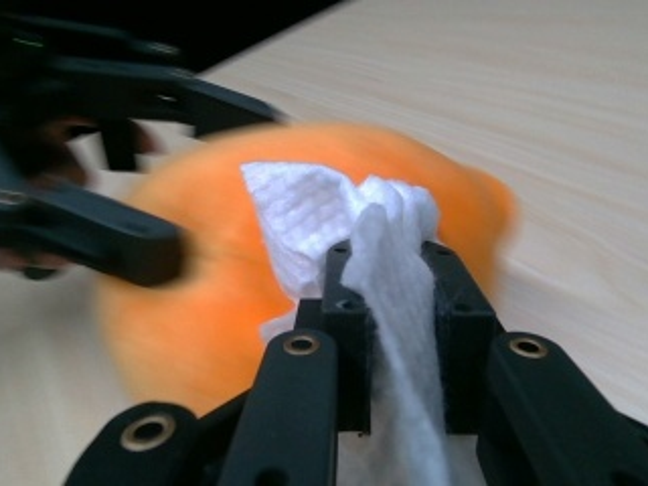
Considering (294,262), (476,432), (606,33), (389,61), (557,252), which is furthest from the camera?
(389,61)

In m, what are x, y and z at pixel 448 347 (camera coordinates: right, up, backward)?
(0.022, -0.018, -0.075)

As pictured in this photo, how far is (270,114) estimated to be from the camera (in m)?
0.168

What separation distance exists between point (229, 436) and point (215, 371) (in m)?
0.034

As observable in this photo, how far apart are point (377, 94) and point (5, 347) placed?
12.11 inches

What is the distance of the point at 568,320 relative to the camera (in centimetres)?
16.9

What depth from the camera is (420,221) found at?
4.07 inches

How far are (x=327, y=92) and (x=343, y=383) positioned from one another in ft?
1.157

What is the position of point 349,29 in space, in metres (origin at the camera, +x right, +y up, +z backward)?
(0.030, 0.248, -0.507)

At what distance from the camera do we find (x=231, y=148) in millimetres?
132

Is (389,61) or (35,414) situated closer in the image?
(35,414)

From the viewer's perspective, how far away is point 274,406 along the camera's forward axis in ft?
0.186

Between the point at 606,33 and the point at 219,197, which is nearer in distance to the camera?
the point at 219,197

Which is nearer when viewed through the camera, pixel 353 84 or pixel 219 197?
pixel 219 197

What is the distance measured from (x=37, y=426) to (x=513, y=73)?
0.369 meters

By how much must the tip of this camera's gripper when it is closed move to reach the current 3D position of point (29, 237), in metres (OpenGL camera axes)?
(-0.094, 0.008, -0.011)

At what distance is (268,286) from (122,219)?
3.9 centimetres

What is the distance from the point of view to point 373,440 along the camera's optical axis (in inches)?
3.14

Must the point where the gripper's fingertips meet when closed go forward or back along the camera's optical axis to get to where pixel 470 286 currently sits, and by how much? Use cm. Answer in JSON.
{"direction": "back", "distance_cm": 3.0}

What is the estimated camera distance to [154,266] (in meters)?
0.099

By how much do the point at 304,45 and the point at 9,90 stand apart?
40.0 cm

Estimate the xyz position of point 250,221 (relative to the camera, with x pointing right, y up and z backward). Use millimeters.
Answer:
(-19, 6, -114)

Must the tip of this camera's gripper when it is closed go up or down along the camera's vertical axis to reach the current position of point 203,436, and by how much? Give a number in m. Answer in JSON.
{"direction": "down", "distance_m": 0.020}

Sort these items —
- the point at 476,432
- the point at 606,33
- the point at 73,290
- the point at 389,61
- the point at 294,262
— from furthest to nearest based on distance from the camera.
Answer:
1. the point at 389,61
2. the point at 606,33
3. the point at 73,290
4. the point at 294,262
5. the point at 476,432

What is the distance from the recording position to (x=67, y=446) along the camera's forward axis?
0.192 meters

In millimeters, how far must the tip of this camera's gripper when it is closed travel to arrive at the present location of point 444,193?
38

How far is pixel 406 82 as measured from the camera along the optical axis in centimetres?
36.6
